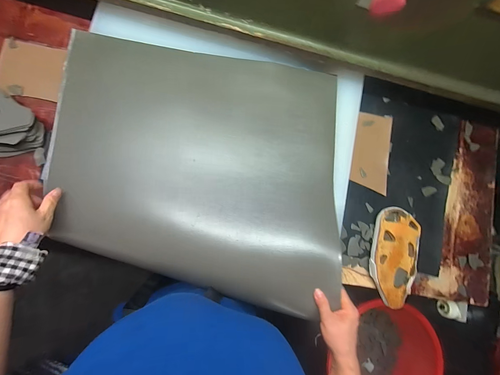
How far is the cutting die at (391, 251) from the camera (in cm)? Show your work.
Edges: (398, 207), (387, 307)
True span ≈ 23.5 cm
Apparent span = √((398 − 387)² + (307 − 207)²) = 101 px
Focal length ≈ 230 px
Distance = focal length × true span / apparent span = 230 × 23.5 / 101 = 53.5 cm
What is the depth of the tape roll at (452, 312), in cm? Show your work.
Edges: (436, 309), (467, 312)
True span ≈ 8.1 cm
Apparent span = √((467 − 436)² + (312 − 309)²) = 31 px
Distance = focal length × true span / apparent span = 230 × 8.1 / 31 = 60.1 cm
